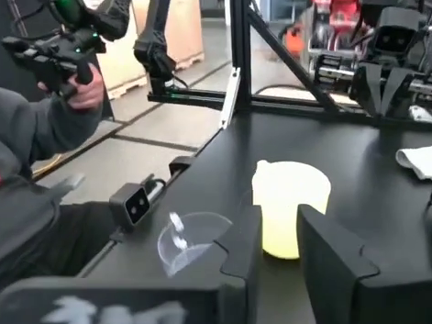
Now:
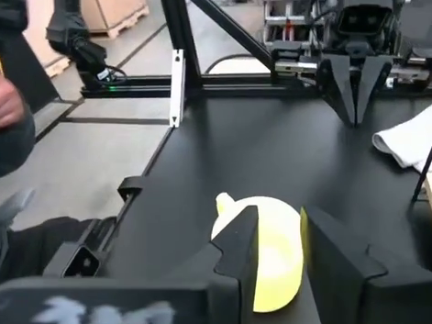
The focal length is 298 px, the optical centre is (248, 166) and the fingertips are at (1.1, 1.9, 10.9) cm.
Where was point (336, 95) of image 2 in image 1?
[367, 96]
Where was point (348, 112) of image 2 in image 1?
[375, 106]
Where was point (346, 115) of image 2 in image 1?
[373, 107]
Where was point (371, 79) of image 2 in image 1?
[395, 83]
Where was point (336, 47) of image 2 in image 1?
[370, 59]
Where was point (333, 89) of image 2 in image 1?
[365, 91]
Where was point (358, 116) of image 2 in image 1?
[382, 107]
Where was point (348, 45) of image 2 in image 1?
[380, 58]
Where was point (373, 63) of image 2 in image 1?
[398, 73]
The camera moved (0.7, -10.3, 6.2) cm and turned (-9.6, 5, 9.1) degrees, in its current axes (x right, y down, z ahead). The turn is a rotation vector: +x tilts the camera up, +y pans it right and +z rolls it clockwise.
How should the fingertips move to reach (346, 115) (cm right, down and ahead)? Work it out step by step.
In image 1: (373, 107)
Lens distortion: small
Corrected for the turn = (373, 107) rotated by (9.6, -5, -9.1) degrees = (334, 38)
Disparity in y = 38 - 115 = -77 px
Pixels from centre = 38 - 166 = -128 px
Depth = (focal length * move down - pixels from centre * move ahead) / disparity = (298 * (-10.3) - (-128) * 6.2) / (-77) = (-3069.4 - (-793.6)) / (-77) = -2275.8 / (-77) = 29.6 cm
Right of the camera = (x - centre x) * depth / focal length = (346 - 248) * 29.6 / 298 = 9.7 cm
Down from the camera = (y - centre y) * depth / focal length = (115 - 166) * 29.6 / 298 = -5.1 cm
From the fingertips = (right, down, depth) - fingertips = (9.7, -5.1, 29.6) - (1.1, 1.9, 10.9) = (8.6, -7.0, 18.7) cm
Between the fingers? no
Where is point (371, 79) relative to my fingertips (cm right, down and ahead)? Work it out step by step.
In image 1: (395, 83)
Lens distortion: small
Corrected for the turn = (395, 83) rotated by (9.6, -5, -9.1) degrees = (354, 9)
Disparity in y = 9 - 79 = -70 px
Pixels from centre = 9 - 166 = -157 px
Depth = (focal length * move down - pixels from centre * move ahead) / disparity = (298 * (-10.3) - (-157) * 6.2) / (-70) = (-3069.4 - (-973.4)) / (-70) = -2096 / (-70) = 29.9 cm
Right of the camera = (x - centre x) * depth / focal length = (371 - 248) * 29.9 / 298 = 12.3 cm
Down from the camera = (y - centre y) * depth / focal length = (79 - 166) * 29.9 / 298 = -8.7 cm
From the fingertips = (right, down, depth) - fingertips = (12.3, -8.7, 29.9) - (1.1, 1.9, 10.9) = (11.2, -10.6, 19.0) cm
Between the fingers? no
